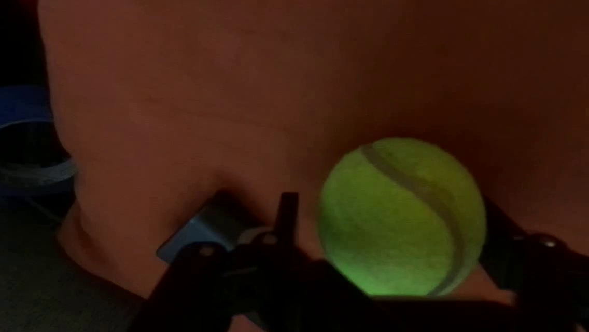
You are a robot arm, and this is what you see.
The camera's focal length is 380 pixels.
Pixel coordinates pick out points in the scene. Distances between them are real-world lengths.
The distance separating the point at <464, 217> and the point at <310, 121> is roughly 69 millimetres.
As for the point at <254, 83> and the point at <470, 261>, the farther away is the point at <254, 83>.
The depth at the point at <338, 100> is 149 millimetres.
